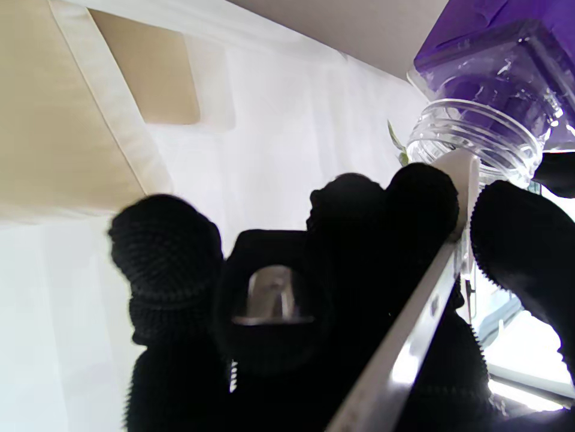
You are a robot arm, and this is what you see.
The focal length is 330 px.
(1) Which of point x=278, y=264 and point x=274, y=159 is the camera farther from?
Solution: point x=274, y=159
(2) Which of point x=126, y=116 or point x=357, y=101 is the shorter distance from the camera?
Solution: point x=126, y=116
(3) So which is further, point x=171, y=128 or point x=142, y=278?
Solution: point x=171, y=128
(4) Estimate the distance between the camera and point x=76, y=59.
Solution: 0.352 metres
(5) Any idea how far point x=357, y=101 is from point x=142, y=278?
Solution: 0.637 metres
